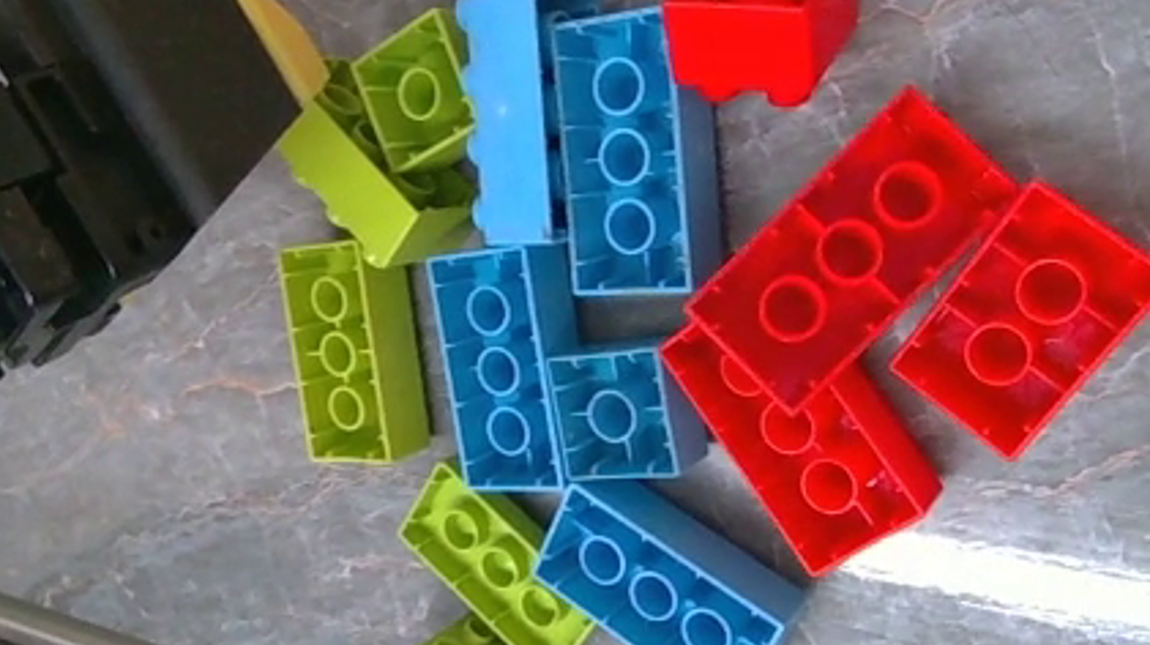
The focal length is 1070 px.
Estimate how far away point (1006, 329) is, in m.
0.213
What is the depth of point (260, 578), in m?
0.377
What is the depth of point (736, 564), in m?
0.263
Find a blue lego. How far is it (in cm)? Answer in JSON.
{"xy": [506, 4], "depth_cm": 24.4}
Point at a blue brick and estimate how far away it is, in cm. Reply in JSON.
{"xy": [654, 578], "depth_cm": 26.6}
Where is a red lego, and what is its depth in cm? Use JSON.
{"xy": [1053, 291], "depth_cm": 20.8}
